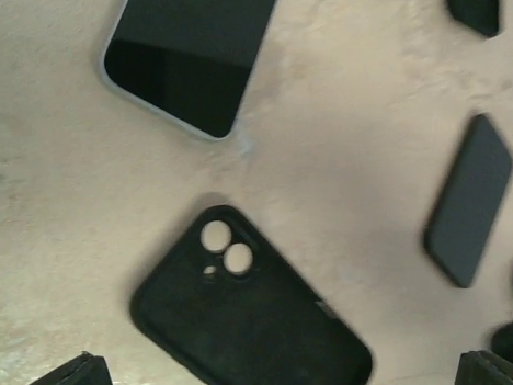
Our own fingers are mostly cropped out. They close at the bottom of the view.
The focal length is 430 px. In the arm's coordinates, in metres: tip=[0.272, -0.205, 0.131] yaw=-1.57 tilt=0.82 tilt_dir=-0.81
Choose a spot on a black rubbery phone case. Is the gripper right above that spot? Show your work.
Black rubbery phone case: pixel (254, 333)
Going straight down, the gripper lands at: (118, 319)
Error right in the picture ≈ 0.072 m
Error up in the picture ≈ -0.014 m
Picture right, in the arm's axes = (cos(yaw), sin(yaw)) = (cos(-1.57), sin(-1.57)) = (0.001, -1.000)
Picture up, in the arm's axes = (-sin(yaw), cos(yaw)) = (1.000, 0.001)
Move = error right × picture right + error up × picture up = 0.072 × (0.001, -1.000) + (-0.014) × (1.000, 0.001) = (-0.014, -0.072) m
New position = tip + move = (0.272, -0.205) + (-0.014, -0.072) = (0.258, -0.277) m
Distance to move = √((-0.014)² + (-0.072)²) = 0.073 m
Lined up (within 0.02 m)? 0.073 ≥ 0.02, so no
